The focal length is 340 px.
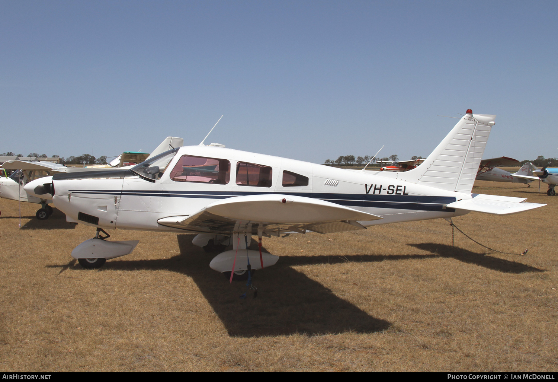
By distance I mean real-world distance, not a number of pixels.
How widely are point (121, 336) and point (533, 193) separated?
88.4 feet

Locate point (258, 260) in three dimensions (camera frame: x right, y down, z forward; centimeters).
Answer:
(-30, 103, 496)

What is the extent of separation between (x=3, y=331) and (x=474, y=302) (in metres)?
5.37

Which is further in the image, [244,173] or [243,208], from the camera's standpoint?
[244,173]

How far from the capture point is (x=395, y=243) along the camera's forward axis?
25.9 ft

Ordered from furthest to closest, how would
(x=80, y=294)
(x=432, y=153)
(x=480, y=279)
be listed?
(x=432, y=153) > (x=480, y=279) > (x=80, y=294)

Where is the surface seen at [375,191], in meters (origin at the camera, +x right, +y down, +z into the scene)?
(1.74, 0.00, 6.04)

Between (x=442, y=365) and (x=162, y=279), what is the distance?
152 inches

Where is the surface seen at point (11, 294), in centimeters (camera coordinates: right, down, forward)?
(-340, 131, 426)

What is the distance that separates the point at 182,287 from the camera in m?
4.76

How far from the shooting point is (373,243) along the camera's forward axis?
7.79 m

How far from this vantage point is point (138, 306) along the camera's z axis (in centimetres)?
405

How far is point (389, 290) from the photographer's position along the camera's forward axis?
4.75 m

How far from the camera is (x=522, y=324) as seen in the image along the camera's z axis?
3.73 m

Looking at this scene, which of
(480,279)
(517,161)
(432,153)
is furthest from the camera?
(517,161)

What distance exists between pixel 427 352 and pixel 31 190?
27.7 feet

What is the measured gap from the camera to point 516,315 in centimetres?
397

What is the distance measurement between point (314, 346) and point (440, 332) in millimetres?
1413

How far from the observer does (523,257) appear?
259 inches

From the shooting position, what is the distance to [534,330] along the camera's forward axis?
3.60 metres

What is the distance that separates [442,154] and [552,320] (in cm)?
360

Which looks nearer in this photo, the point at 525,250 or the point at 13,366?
the point at 13,366

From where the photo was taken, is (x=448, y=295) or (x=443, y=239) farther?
(x=443, y=239)
